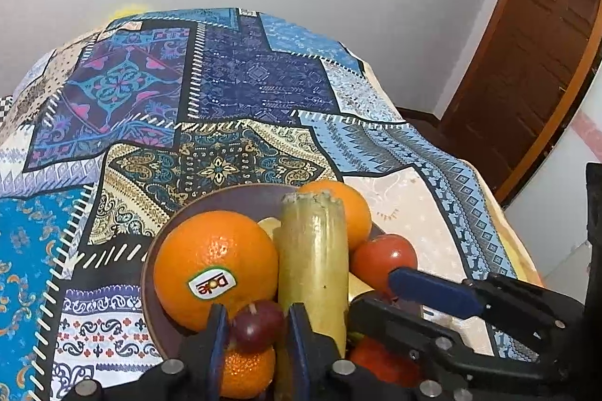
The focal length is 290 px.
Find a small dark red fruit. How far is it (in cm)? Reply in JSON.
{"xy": [257, 325], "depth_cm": 11.1}
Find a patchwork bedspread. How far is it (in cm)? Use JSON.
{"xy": [33, 210], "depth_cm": 21.3}
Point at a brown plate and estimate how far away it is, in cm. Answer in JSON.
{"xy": [257, 201], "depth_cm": 23.7}
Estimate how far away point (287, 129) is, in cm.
33.2
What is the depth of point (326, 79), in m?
0.394
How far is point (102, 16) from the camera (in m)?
0.782
